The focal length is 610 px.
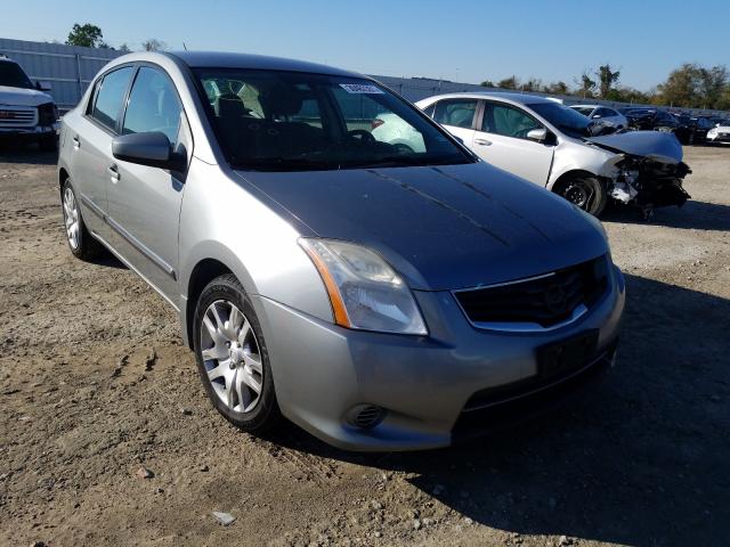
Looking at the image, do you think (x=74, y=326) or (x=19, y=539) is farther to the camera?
(x=74, y=326)

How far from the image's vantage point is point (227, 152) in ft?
9.55

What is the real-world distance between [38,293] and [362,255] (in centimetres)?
316

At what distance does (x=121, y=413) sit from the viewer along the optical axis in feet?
9.57

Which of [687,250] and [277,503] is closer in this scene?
[277,503]

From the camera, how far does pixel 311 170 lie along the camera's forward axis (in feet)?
9.82

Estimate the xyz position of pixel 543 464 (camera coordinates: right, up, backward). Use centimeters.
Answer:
(78, -84, -267)

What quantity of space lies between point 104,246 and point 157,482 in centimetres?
276

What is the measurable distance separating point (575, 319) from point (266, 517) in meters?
1.45

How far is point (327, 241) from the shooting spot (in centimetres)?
231

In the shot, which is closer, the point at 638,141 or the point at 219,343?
the point at 219,343

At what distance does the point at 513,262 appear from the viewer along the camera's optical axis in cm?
239

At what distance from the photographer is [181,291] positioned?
3.04 meters

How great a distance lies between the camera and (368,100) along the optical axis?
12.8 ft

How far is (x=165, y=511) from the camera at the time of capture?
2299 mm

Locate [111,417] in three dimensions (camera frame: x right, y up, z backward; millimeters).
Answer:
(-1196, -680, -2875)

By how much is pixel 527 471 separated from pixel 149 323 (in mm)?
2559

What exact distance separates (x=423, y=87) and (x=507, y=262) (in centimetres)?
2983

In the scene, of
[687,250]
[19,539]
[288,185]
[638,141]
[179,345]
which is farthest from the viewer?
[638,141]

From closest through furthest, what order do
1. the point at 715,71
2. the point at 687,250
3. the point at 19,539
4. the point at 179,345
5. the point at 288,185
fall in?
the point at 19,539
the point at 288,185
the point at 179,345
the point at 687,250
the point at 715,71

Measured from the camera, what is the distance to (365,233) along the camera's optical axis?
93.9 inches

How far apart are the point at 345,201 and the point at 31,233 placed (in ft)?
15.3

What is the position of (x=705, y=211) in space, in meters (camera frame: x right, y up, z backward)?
(5.19, 0.95, -9.30)
